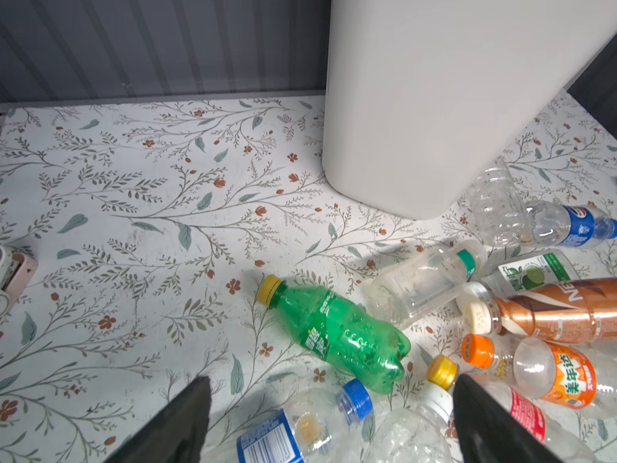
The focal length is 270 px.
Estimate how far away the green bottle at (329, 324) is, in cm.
25.9
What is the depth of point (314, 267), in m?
0.342
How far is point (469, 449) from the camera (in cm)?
8.3
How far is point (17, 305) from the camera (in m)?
0.275
